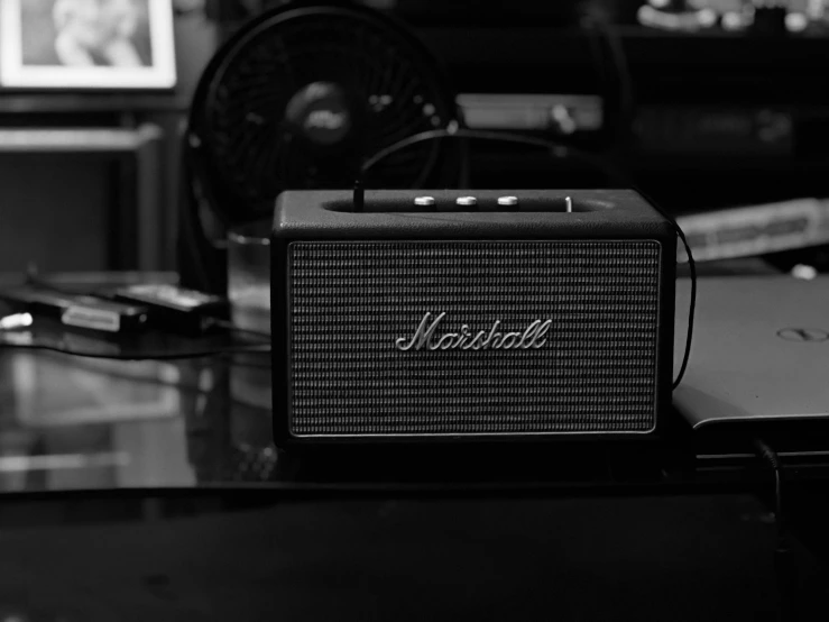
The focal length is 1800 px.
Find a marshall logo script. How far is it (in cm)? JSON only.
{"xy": [473, 339], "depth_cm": 118.0}
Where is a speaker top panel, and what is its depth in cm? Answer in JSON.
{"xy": [471, 213], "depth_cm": 119.2}
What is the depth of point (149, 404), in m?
1.336
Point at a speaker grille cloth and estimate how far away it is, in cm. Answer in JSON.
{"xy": [477, 298], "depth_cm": 117.3}
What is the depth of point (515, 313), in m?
1.179
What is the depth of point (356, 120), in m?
1.675
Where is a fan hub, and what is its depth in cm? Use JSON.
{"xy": [321, 113], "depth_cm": 167.7}
